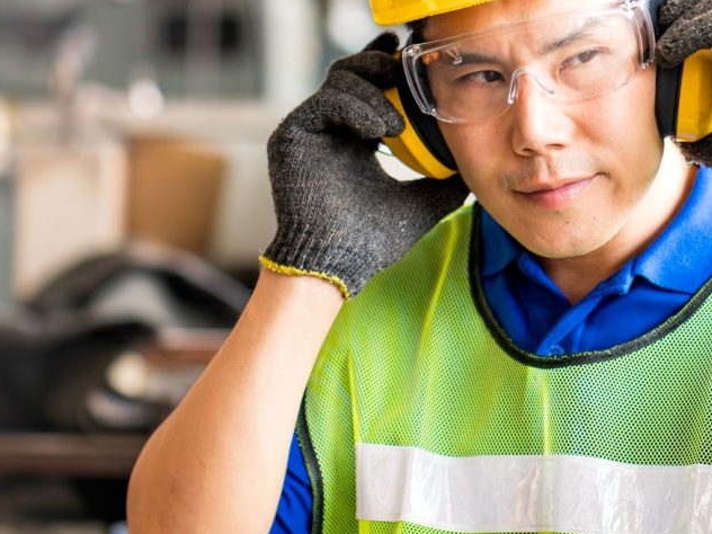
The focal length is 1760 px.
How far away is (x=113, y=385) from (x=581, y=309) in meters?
1.65

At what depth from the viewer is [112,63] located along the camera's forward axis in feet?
19.4

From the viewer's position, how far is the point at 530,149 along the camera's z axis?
5.36ft

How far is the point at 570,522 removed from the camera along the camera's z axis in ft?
5.49

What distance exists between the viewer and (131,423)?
325cm

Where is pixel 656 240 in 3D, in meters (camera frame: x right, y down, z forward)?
(0.30, -0.03, 1.75)

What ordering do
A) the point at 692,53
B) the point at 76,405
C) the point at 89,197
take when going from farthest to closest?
the point at 89,197, the point at 76,405, the point at 692,53

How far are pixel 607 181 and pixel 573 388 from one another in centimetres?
21

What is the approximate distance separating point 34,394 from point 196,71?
2417mm

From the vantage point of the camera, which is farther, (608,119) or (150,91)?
(150,91)

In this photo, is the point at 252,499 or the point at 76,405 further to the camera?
the point at 76,405

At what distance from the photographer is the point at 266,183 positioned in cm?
422

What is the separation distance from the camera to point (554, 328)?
69.4 inches

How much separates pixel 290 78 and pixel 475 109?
12.6 feet

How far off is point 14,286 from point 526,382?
2555 mm

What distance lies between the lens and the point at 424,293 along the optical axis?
184 centimetres

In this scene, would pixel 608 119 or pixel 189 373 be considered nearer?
pixel 608 119

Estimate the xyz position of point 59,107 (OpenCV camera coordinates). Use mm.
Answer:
(-686, -370, 4117)

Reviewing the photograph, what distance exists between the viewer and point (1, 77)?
4577 mm

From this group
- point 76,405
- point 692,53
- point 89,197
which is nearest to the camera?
point 692,53

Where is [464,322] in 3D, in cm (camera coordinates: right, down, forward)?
(11, 6, 180)

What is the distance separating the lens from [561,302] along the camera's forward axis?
1.79 metres

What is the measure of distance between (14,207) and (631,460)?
8.71 ft
